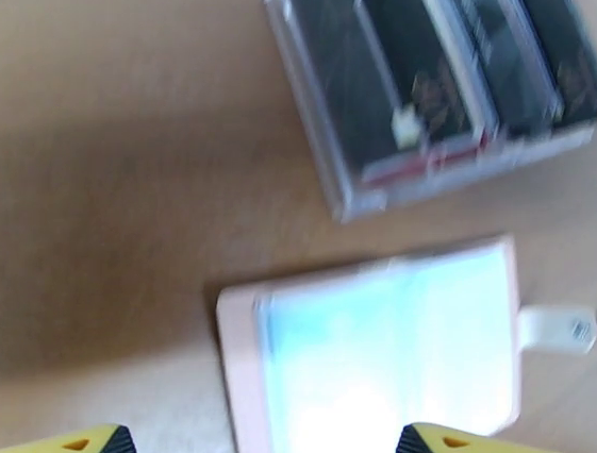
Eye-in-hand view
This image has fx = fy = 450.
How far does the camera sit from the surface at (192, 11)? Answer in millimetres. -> 164 millimetres
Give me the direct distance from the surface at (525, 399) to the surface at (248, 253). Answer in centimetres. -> 18.8 centimetres
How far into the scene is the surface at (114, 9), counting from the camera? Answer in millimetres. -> 151 millimetres
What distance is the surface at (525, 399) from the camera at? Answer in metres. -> 0.224 metres
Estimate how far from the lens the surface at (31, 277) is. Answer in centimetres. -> 13.4 centimetres
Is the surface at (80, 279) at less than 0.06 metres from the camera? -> no
